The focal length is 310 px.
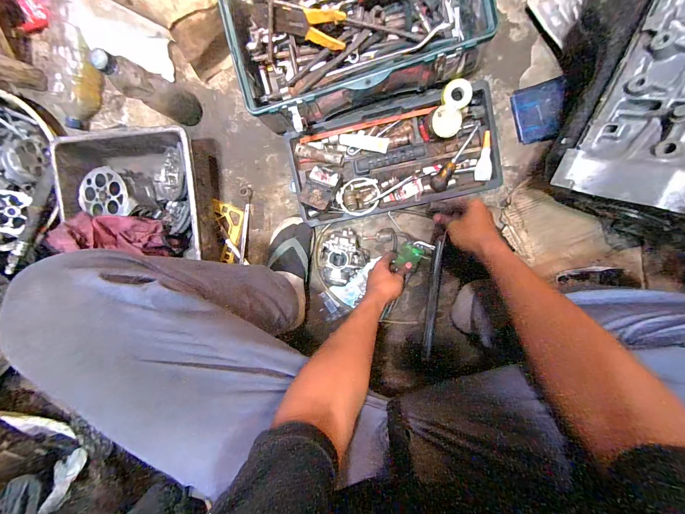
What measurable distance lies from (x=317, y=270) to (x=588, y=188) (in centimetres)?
51.5

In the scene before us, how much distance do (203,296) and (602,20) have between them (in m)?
0.702

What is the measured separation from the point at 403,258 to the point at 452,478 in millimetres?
389

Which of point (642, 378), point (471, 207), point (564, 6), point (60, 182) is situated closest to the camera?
point (642, 378)

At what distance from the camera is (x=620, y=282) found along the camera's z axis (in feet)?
2.076

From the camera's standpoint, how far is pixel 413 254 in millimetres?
637

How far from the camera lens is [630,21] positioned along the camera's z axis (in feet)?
1.379

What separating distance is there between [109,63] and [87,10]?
24.9 cm

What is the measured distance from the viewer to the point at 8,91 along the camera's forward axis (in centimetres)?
72.9

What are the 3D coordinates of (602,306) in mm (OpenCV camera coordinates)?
(378, 72, 445)

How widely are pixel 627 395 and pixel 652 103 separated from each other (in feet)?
1.219

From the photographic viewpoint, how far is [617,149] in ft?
1.311

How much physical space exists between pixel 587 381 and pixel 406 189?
1.544 feet

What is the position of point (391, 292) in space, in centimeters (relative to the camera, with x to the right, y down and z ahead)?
(8.9, 6.5, 55.6)

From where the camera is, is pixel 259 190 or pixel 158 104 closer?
pixel 158 104

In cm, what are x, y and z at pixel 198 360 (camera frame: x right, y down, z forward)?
(-15.8, 11.4, 33.6)

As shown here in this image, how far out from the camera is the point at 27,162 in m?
0.684

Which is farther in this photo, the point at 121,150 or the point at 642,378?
the point at 121,150

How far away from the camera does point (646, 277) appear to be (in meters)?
0.636

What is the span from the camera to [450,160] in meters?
0.618

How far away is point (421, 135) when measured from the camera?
2.111 ft

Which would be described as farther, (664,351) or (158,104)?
(158,104)

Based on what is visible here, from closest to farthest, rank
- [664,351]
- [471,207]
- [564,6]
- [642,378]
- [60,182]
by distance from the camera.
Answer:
[642,378] < [664,351] < [471,207] < [564,6] < [60,182]
